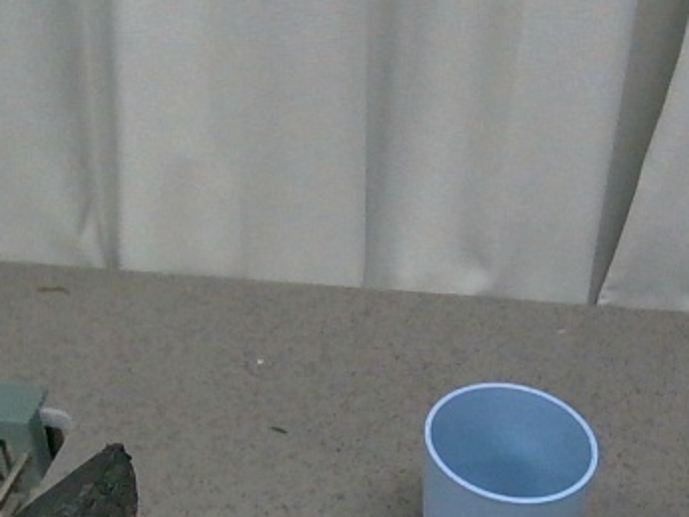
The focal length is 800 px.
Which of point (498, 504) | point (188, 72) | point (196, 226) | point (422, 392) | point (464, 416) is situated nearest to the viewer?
point (498, 504)

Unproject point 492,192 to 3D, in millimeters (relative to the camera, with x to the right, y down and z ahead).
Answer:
(112, -49, 607)

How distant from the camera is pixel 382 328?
61.1 cm

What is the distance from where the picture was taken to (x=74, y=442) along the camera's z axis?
498 mm

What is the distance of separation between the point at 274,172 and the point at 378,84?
0.336ft

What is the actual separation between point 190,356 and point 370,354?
0.129 metres

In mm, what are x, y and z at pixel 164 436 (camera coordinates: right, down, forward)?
(-113, 112, 502)

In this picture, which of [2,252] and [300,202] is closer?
[300,202]

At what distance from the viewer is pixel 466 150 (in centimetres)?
59.2

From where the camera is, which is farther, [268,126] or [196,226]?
[196,226]

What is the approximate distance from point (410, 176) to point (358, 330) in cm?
12.3

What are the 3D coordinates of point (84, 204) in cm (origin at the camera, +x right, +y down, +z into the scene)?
(-20.9, -4.3, 66.4)

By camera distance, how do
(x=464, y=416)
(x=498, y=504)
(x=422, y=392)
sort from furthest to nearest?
(x=422, y=392), (x=464, y=416), (x=498, y=504)

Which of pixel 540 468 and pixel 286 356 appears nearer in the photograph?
pixel 540 468

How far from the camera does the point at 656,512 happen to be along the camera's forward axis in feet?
1.475

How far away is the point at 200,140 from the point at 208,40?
7.5 centimetres

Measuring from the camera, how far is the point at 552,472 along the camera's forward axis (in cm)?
37.9

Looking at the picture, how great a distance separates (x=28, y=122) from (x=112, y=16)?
108mm

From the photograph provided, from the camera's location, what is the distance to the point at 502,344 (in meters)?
0.596

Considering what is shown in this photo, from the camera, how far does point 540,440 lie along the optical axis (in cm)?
38.6

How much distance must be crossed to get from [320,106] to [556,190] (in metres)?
0.183

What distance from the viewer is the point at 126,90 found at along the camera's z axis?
597 millimetres

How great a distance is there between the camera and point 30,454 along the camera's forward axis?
50.5 cm
